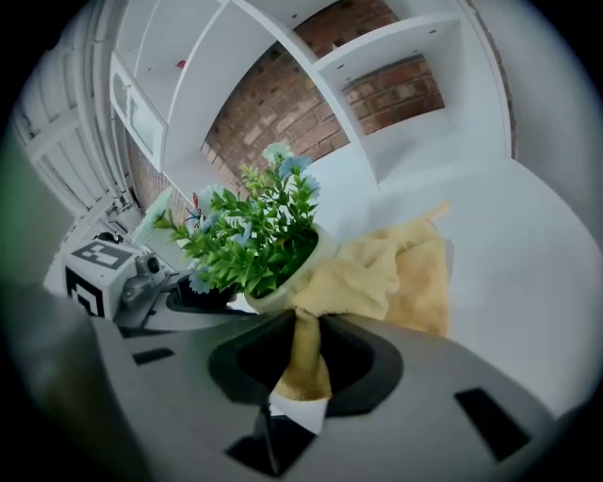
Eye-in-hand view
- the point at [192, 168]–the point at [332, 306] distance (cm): 88
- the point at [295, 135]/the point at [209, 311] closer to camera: point at [209, 311]
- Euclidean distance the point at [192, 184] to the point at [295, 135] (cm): 55
